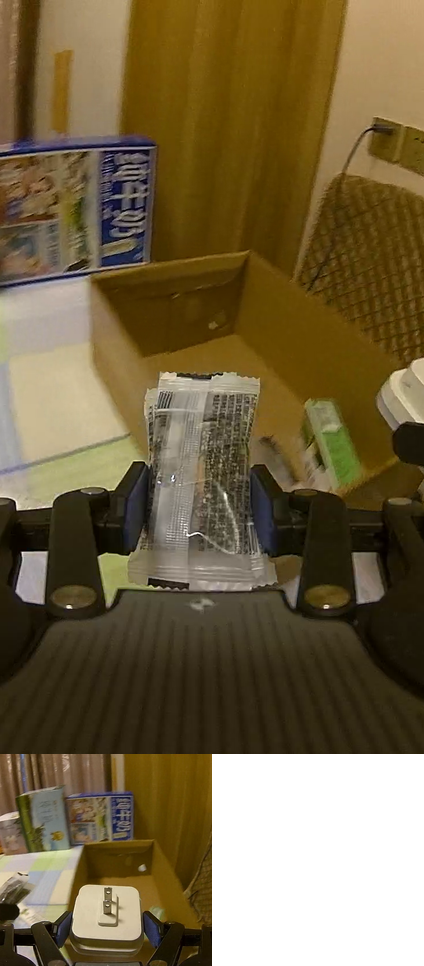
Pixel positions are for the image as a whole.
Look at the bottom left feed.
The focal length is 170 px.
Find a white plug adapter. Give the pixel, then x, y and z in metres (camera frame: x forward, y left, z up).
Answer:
(106,916), at (0.120, -0.001, -0.040)

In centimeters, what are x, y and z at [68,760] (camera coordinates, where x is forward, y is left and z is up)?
(133.0, 32.5, 88.9)

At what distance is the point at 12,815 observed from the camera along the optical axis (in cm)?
70.0

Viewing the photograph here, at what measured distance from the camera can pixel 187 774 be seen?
70.3 centimetres

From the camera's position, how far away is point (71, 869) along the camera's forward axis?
62.7cm

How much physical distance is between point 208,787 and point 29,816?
870 mm

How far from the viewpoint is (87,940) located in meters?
0.11

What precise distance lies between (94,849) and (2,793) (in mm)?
1513

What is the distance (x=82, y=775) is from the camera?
1461 mm

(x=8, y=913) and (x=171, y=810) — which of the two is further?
(x=171, y=810)

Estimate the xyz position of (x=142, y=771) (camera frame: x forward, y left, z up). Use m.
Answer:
(0.703, -0.164, 0.400)

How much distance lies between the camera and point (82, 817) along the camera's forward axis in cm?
72.4

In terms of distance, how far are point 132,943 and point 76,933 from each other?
39mm

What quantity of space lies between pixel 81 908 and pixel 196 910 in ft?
2.90

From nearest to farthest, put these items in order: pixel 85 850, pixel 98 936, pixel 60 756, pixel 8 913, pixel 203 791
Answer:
pixel 98 936 → pixel 8 913 → pixel 85 850 → pixel 203 791 → pixel 60 756

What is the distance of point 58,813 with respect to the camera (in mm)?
675

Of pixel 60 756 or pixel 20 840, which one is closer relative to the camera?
pixel 20 840

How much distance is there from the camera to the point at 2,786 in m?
1.41
